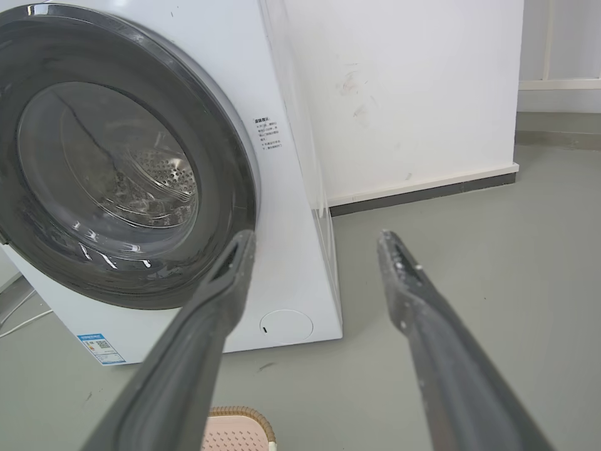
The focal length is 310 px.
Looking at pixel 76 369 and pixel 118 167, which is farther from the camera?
pixel 76 369

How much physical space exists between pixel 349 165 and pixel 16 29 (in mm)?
909

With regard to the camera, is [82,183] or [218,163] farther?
[82,183]

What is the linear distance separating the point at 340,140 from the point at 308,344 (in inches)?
26.65

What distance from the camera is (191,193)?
538 millimetres

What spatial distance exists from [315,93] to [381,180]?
0.385 m

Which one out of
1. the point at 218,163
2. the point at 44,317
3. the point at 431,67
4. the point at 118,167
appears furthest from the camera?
the point at 44,317

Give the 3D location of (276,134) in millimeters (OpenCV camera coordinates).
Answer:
(-35, -133, 458)

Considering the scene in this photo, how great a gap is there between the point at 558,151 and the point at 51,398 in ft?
6.121

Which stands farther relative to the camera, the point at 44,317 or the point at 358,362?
the point at 44,317

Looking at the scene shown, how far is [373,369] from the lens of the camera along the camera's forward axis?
634 mm

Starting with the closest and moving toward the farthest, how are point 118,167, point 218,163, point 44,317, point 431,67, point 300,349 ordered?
point 218,163
point 118,167
point 300,349
point 431,67
point 44,317

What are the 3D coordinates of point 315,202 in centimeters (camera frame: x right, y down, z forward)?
(3.0, -4.5, 60.1)

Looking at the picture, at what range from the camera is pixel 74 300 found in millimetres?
672

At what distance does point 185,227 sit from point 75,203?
22.1 centimetres

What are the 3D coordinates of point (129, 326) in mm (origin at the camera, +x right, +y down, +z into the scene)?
(-382, 226, 704)

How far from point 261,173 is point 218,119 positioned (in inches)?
4.31

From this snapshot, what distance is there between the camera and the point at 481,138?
3.323 ft

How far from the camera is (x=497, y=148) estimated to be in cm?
102.6

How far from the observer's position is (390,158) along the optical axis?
42.62 inches

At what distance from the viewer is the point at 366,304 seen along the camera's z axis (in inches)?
31.02

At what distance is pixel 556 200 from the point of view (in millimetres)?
931

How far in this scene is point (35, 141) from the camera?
505mm
